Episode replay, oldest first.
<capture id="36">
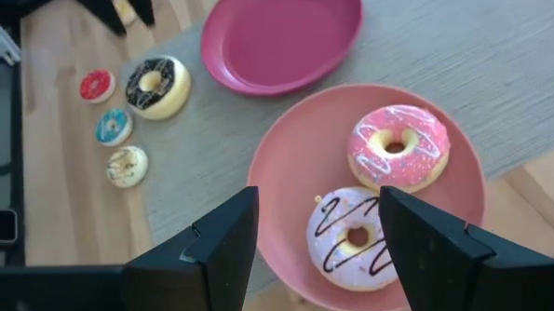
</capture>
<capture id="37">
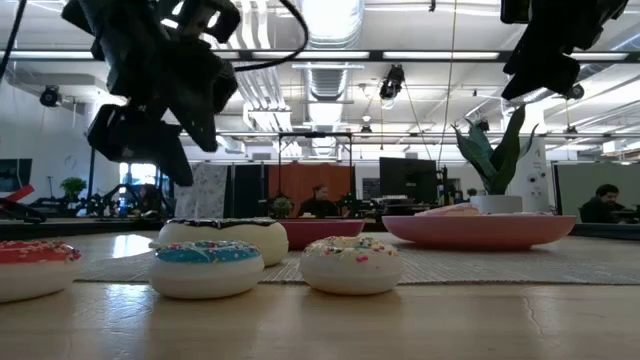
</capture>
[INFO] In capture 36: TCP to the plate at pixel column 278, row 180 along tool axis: 16.6 centimetres
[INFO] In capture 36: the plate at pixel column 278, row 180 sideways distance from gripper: left by 2.8 centimetres
